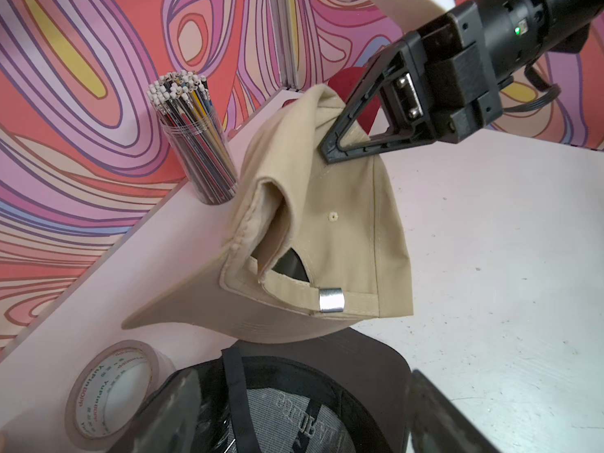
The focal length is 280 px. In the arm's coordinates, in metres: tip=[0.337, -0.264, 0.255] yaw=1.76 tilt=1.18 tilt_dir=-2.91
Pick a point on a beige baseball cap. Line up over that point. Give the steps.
Beige baseball cap: at (322, 209)
Where the gripper would land: (323, 447)
Error right in the image ≈ 0.013 m
Error up in the image ≈ 0.143 m
Image right, in the arm's axes = (cos(yaw), sin(yaw)) = (cos(1.76), sin(1.76)) = (-0.188, 0.982)
Image up, in the arm's axes = (-sin(yaw), cos(yaw)) = (-0.982, -0.188)
Move = error right × image right + error up × image up = 0.013 × (-0.188, 0.982) + 0.143 × (-0.982, -0.188) = (-0.143, -0.014) m
New position = tip + move = (0.337, -0.264) + (-0.143, -0.014) = (0.194, -0.278) m
Length of the move = √((-0.143)² + (-0.014)²) = 0.144 m
Lined up already (within 0.02 m)? 0.144 ≥ 0.02, so no
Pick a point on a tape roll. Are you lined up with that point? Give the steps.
Tape roll: at (129, 369)
Where the gripper would land: (323, 447)
Error right in the image ≈ -0.239 m
Error up in the image ≈ 0.075 m
Image right, in the arm's axes = (cos(yaw), sin(yaw)) = (cos(1.76), sin(1.76)) = (-0.188, 0.982)
Image up, in the arm's axes = (-sin(yaw), cos(yaw)) = (-0.982, -0.188)
Move = error right × image right + error up × image up = -0.239 × (-0.188, 0.982) + 0.075 × (-0.982, -0.188) = (-0.029, -0.249) m
New position = tip + move = (0.337, -0.264) + (-0.029, -0.249) = (0.308, -0.513) m
Length of the move = √((-0.029)² + (-0.249)²) = 0.251 m
Lined up (within 0.02 m)? 0.251 ≥ 0.02, so no
